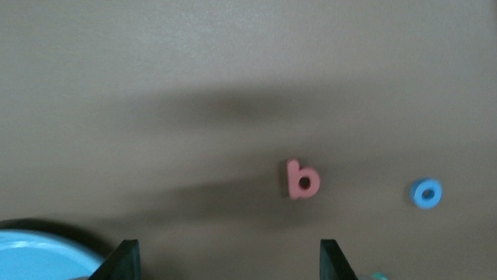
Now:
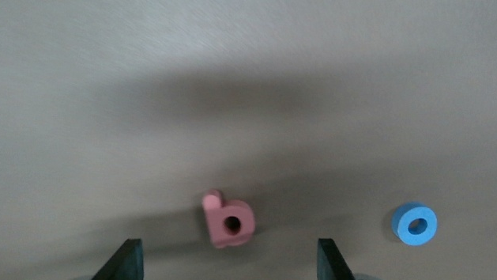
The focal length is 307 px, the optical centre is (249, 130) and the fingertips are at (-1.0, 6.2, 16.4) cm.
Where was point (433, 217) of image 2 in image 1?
[439, 187]
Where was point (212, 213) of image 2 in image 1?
[293, 173]
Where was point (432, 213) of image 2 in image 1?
[439, 184]
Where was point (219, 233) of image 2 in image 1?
[295, 188]
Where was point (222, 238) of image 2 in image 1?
[296, 192]
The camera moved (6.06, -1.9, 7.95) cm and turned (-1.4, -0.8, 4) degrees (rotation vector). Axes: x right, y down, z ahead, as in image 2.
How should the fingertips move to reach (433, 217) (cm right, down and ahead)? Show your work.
Match in image 1: (439, 187)
Lens distortion: small
Corrected for the turn = (439, 187) rotated by (1.4, 0.8, -4) degrees = (448, 166)
Disparity in y = 166 - 217 = -51 px
Pixels from centre = 166 - 130 = 36 px
Depth = (focal length · move down - pixels from centre · move ahead) / disparity = (307 · (-1.9) - 36 · 7.95) / (-51) = (-583.3 - 286.2) / (-51) = -869.5 / (-51) = 17.0 cm
Right of the camera = (x - centre x) · depth / focal length = (433 - 249) · 17.0 / 307 = 10.2 cm
Down from the camera = (y - centre y) · depth / focal length = (217 - 130) · 17.0 / 307 = 4.8 cm
From the fingertips = (right, down, depth) - fingertips = (10.2, 4.8, 17.0) - (-1.0, 6.2, 16.4) = (11.2, -1.4, 0.6) cm
If I closed now, would that point be between the fingertips? no
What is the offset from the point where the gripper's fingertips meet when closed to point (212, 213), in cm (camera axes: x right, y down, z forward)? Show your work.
Match in image 1: (293, 173)
Lens distortion: small
Corrected for the turn = (293, 173) rotated by (1.4, 0.8, -4) degrees = (300, 162)
Disparity in x = 300 - 212 = 88 px
Pixels from centre = 300 - 249 = 51 px
Depth = (focal length · move right - pixels from centre · move ahead) / disparity = (307 · 6.06 - 51 · 7.95) / 88 = (1860.42 - 405.45) / 88 = 1454.97 / 88 = 16.5 cm
Right of the camera = (x - centre x) · depth / focal length = (212 - 249) · 16.5 / 307 = -2.0 cm
Down from the camera = (y - centre y) · depth / focal length = (213 - 130) · 16.5 / 307 = 4.5 cm
From the fingertips = (right, down, depth) - fingertips = (-2.0, 4.5, 16.5) - (-1.0, 6.2, 16.4) = (-1.0, -1.7, 0.1) cm
If I closed now, would that point be between the fingertips? maybe
